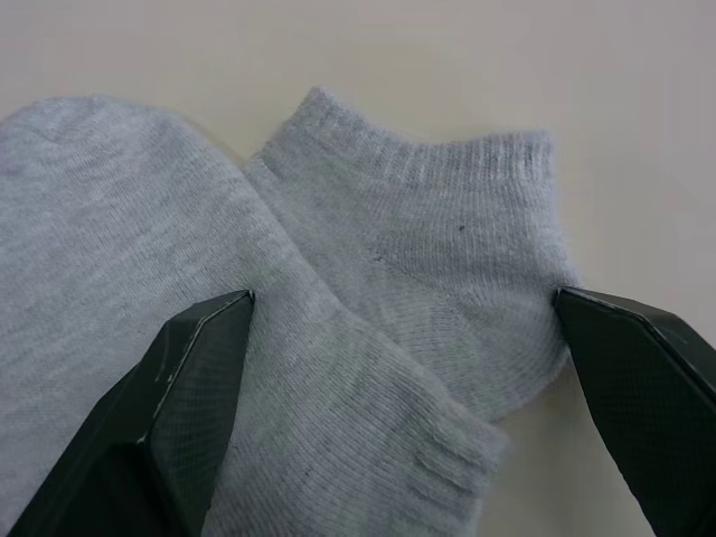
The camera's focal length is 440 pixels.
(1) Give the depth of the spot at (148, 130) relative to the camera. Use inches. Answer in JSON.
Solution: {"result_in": 4.8}
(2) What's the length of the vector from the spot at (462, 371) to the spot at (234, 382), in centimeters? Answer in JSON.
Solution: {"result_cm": 4.5}
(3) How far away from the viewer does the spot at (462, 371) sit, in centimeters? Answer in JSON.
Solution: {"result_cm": 8.9}
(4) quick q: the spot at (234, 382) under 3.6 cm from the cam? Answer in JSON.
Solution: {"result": false}
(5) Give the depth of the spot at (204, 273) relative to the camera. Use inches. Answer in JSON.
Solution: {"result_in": 4.0}
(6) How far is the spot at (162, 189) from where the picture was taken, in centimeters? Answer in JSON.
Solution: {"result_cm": 11.3}
